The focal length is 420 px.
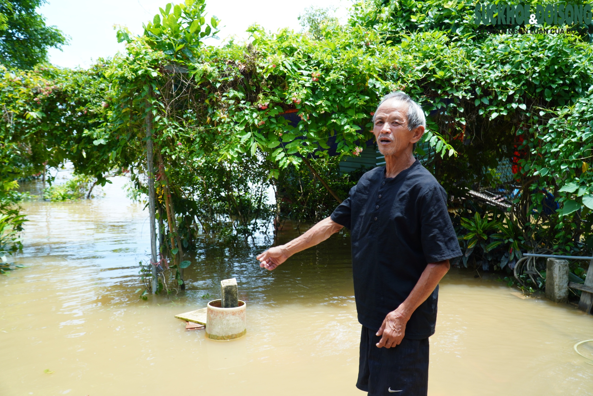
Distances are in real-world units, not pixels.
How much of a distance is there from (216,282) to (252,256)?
6.15 feet

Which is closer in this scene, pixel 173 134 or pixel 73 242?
pixel 173 134

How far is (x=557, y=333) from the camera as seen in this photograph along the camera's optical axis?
4.69 metres

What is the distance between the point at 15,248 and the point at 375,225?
331 inches

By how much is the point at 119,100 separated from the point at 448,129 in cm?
485

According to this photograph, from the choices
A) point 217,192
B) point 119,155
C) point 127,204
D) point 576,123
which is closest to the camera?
point 576,123

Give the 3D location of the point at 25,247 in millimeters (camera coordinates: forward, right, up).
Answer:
(9680, -6289, -1147)

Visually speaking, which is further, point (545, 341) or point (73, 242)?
point (73, 242)

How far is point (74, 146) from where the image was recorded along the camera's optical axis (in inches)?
291

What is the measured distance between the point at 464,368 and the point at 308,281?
340 centimetres

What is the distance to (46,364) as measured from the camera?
4.07m

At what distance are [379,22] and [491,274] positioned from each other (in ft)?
16.3

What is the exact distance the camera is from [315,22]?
26.8 meters

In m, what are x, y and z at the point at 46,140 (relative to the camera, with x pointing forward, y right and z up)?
(7.70, -4.62, 1.07)

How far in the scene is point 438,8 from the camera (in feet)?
23.5

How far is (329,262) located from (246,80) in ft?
13.3

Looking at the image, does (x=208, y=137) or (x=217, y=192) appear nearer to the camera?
(x=208, y=137)

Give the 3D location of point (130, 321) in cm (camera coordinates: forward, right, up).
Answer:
(519, -207, -154)

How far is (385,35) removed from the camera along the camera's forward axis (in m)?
6.92

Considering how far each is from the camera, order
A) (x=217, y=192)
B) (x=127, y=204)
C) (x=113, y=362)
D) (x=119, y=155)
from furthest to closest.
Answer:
(x=127, y=204) → (x=217, y=192) → (x=119, y=155) → (x=113, y=362)

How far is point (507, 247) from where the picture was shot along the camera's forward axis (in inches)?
272

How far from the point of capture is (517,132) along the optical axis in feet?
19.3

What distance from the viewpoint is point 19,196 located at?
874 centimetres
